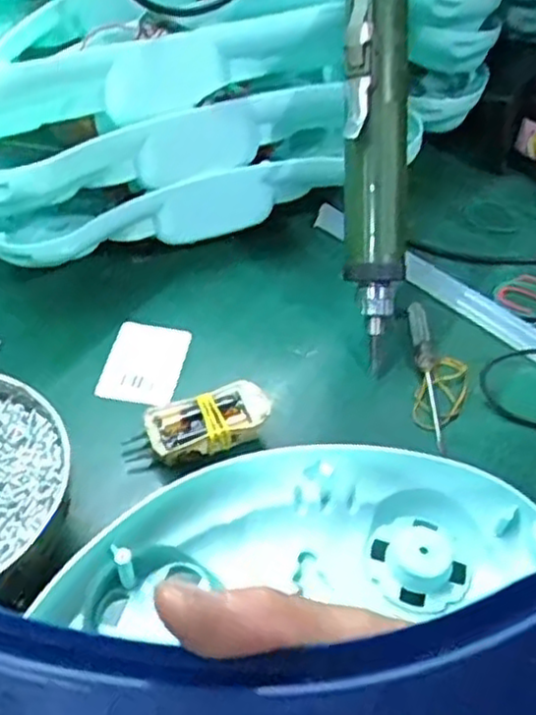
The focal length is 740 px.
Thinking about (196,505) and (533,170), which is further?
(533,170)

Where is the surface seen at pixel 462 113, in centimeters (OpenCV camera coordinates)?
(15.2, -19.1, 59.2)

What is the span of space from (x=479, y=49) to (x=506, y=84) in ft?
0.312

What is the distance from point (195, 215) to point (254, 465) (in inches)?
8.72

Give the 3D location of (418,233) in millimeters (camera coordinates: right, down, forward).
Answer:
(120, -99, 600)

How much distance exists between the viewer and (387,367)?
1.660ft

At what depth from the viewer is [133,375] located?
504 mm

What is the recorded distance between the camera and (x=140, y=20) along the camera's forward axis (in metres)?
0.478

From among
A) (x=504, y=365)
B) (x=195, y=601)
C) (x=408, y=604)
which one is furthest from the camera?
(x=504, y=365)

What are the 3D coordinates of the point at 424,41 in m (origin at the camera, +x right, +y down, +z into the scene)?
(0.110, -0.222, 0.536)

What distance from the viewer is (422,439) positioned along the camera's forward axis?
0.483 metres

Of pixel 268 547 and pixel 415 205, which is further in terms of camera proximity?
pixel 415 205

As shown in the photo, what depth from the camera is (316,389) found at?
520mm

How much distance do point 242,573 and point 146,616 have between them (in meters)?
0.052

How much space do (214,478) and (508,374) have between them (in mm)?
235

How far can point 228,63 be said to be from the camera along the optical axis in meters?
0.492

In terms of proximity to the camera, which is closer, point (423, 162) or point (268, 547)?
point (268, 547)

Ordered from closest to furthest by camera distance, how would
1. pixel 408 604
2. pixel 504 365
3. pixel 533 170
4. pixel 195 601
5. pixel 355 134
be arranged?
pixel 195 601, pixel 408 604, pixel 355 134, pixel 504 365, pixel 533 170

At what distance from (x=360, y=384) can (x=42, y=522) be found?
0.239 m

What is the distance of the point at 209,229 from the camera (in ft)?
1.794

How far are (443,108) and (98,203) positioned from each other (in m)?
0.268

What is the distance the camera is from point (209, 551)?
37.4 centimetres

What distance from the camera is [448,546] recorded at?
0.385m
